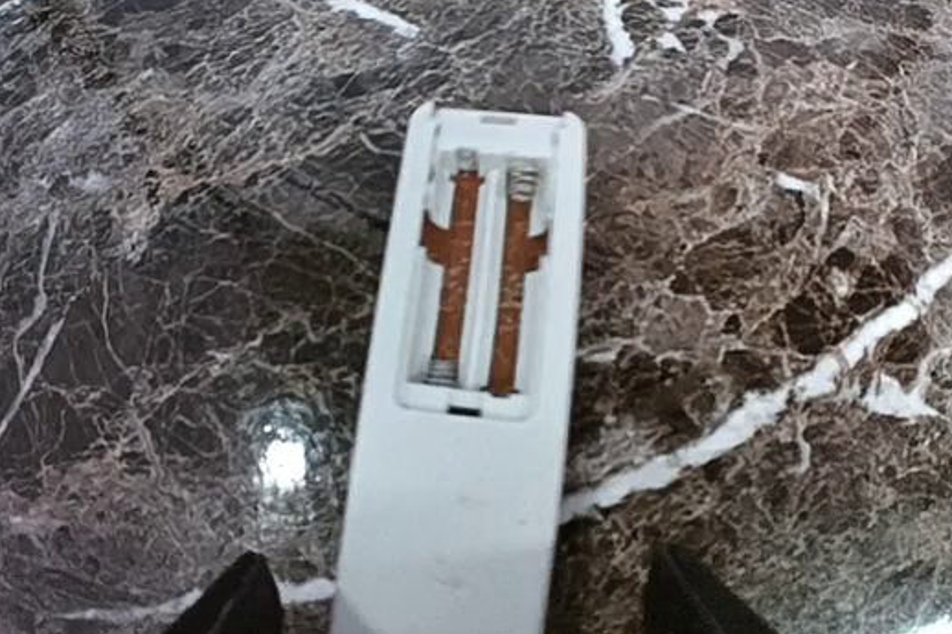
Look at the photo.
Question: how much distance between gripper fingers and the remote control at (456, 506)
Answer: 13 millimetres

